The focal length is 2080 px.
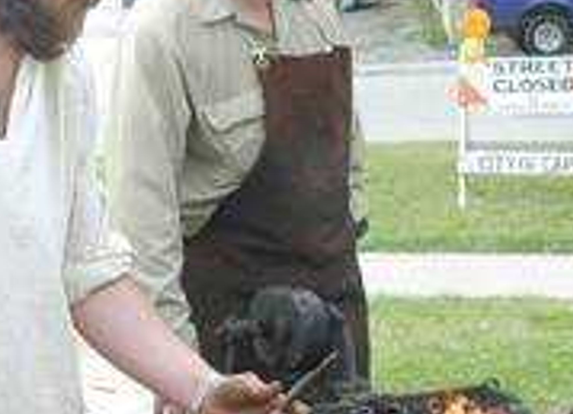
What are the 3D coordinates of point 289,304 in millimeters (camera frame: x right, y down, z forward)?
(5, 169, 3626)

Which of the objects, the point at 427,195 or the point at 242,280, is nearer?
the point at 242,280

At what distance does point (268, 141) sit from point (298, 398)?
68 centimetres

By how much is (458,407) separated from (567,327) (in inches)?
195

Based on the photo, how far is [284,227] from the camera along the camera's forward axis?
4048mm

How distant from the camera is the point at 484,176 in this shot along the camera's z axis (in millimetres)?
12407

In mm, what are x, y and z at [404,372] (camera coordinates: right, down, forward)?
(428, 603, 7573)

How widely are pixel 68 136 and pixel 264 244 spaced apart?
1.00 m

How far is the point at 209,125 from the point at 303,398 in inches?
24.6

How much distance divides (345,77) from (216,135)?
339 millimetres

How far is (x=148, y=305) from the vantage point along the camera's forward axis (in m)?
3.34

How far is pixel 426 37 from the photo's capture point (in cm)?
2966

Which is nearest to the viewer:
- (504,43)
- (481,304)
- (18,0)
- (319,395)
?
(18,0)

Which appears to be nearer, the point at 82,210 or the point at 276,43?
the point at 82,210

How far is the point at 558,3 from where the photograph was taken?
84.3ft

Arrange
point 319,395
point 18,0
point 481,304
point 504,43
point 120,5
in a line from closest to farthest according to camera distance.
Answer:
1. point 18,0
2. point 319,395
3. point 481,304
4. point 120,5
5. point 504,43

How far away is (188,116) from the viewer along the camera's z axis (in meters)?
3.93

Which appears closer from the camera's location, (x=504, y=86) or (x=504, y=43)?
(x=504, y=86)

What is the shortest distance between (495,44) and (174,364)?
24493 mm

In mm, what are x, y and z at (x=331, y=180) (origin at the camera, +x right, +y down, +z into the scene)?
(90, -52, 4117)

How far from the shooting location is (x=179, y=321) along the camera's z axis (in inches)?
153

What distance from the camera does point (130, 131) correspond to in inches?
153

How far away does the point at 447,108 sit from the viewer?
780 inches
